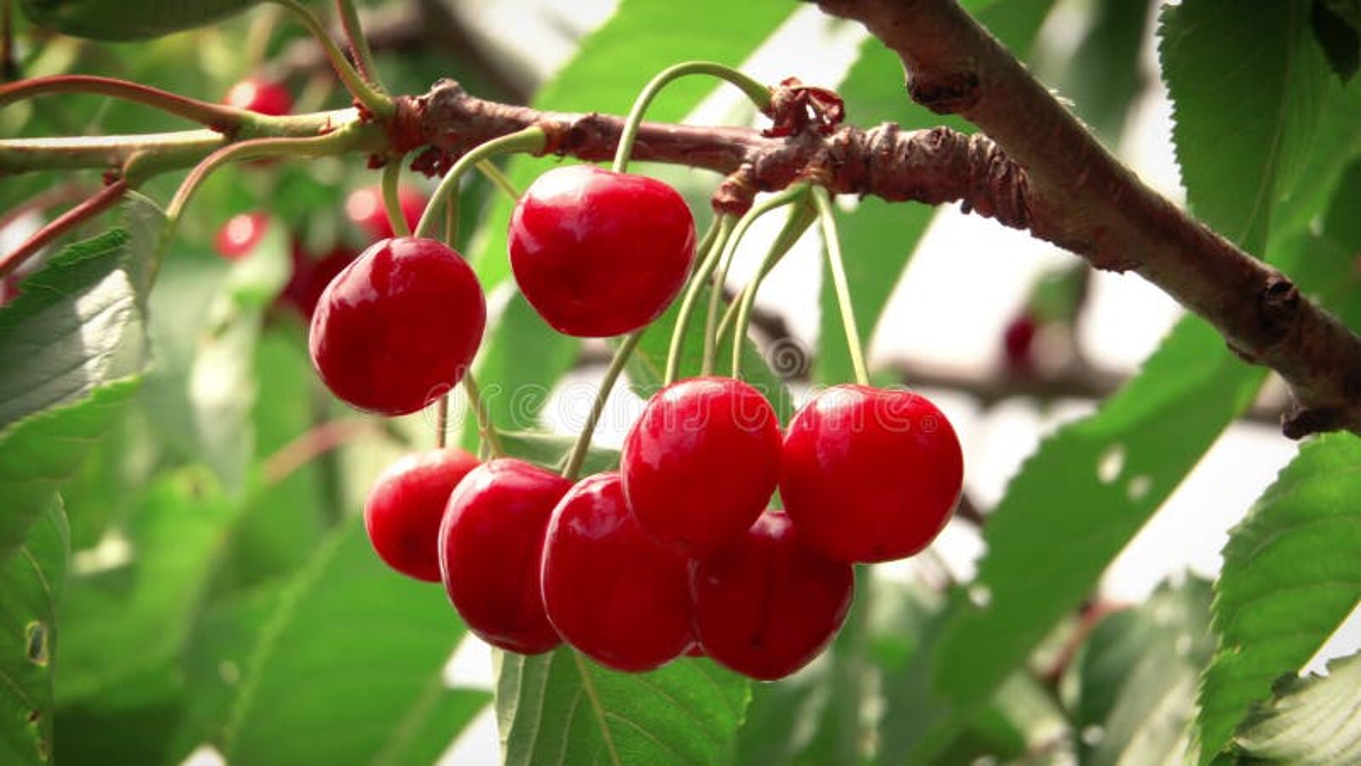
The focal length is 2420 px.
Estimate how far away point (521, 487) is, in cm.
30.3
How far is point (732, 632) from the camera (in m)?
0.29
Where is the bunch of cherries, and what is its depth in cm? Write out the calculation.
Location: (672, 467)
Endpoints: (320, 303), (912, 554)
Apparent size = √((912 − 320)² + (554 − 303)²) = 643 px
True size ≈ 7.7 cm
Distance from the camera = focal length × true size / apparent size = 2420 × 7.7 / 643 = 29.0 cm
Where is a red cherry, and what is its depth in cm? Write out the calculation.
Location: (501, 552)
Endpoints: (501, 460), (501, 647)
Apparent size = 647 − 460 = 187 px
True size ≈ 2.3 cm
Distance from the camera = focal length × true size / apparent size = 2420 × 2.3 / 187 = 29.8 cm
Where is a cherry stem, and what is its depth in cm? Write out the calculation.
Location: (841, 283)
Endpoints: (819, 186), (863, 385)
Apparent size = √((863 − 819)² + (385 − 186)²) = 204 px
True size ≈ 2.5 cm
Distance from the camera = focal length × true size / apparent size = 2420 × 2.5 / 204 = 29.7 cm
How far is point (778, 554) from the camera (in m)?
0.29
